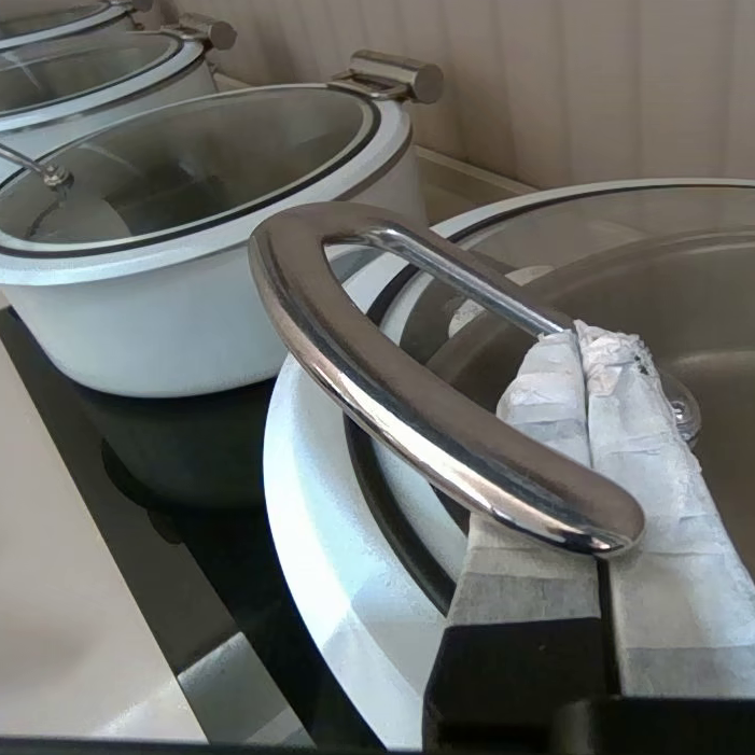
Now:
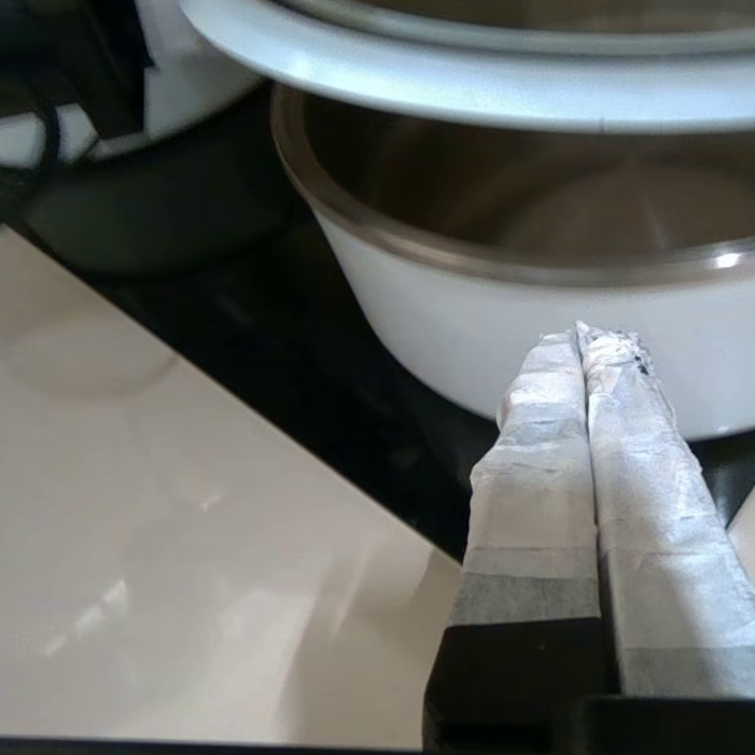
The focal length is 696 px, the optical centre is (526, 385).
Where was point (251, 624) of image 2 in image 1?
out of view
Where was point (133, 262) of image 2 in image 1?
[180, 551]
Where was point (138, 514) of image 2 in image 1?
out of view
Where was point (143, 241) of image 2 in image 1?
[199, 523]
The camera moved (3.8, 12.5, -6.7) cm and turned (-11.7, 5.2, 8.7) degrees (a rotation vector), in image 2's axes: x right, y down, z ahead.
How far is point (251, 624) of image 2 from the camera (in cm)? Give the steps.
In image 1: out of view, so can't triangulate
Depth by eye ≈ 28.2 cm
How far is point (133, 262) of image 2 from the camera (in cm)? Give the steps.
In image 1: (180, 551)
Lens distortion: small
Corrected for the turn = (180, 551) rotated by (11.7, -5.2, -8.7) degrees = (131, 466)
Disparity in y = 466 - 262 = 204 px
Pixels from centre = 466 - 385 = 81 px
Depth = (focal length · move down - pixels from centre · move ahead) / disparity = (696 · 12.5 - 81 · (-6.7)) / 204 = (8700 - (-542.7)) / 204 = 9242.7 / 204 = 45.3 cm
